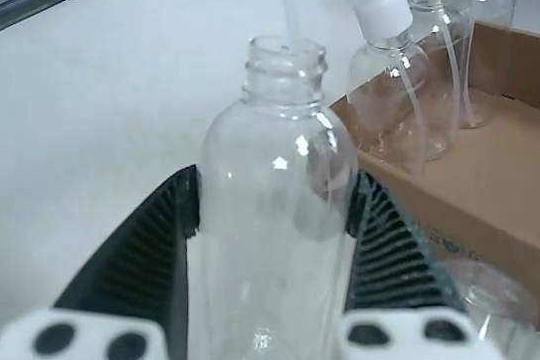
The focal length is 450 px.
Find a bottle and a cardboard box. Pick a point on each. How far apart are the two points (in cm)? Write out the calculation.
Bottle: at (279, 162), depth ~ 12.0 cm
Cardboard box: at (502, 201), depth ~ 25.6 cm
Offset in the image plane ~ 13.0 cm
Depth offset = 25.6 - 12.0 = 13.6 cm
Total distance = sqrt(offset in the image plane**2 + depth offset**2) = sqrt(13.0**2 + 13.6**2) = 18.8 cm
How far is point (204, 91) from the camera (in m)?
0.40
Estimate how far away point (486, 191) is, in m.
0.26
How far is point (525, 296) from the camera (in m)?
0.20
